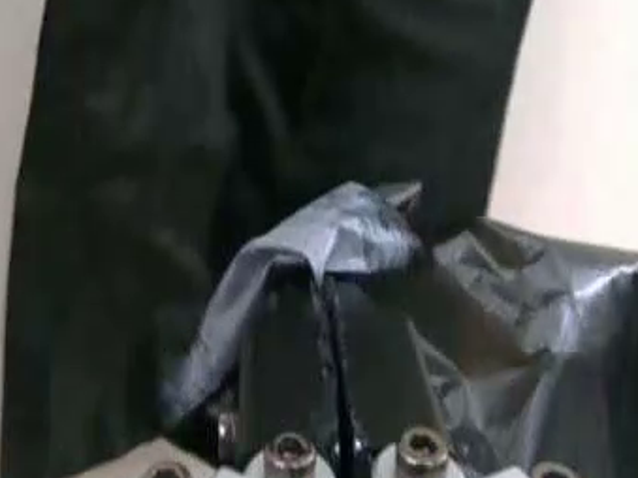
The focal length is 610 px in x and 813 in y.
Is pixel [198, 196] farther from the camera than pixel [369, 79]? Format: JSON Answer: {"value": false}
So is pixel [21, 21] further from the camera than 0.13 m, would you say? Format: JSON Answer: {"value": true}
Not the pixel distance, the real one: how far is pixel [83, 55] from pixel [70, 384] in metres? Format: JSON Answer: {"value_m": 0.119}
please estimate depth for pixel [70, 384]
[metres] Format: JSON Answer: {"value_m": 0.290}
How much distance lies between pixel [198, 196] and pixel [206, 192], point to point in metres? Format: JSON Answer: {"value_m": 0.004}
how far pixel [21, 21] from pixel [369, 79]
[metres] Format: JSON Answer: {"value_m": 0.191}
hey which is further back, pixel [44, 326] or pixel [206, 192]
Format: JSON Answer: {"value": "pixel [206, 192]"}
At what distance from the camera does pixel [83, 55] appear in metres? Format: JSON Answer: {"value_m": 0.255}
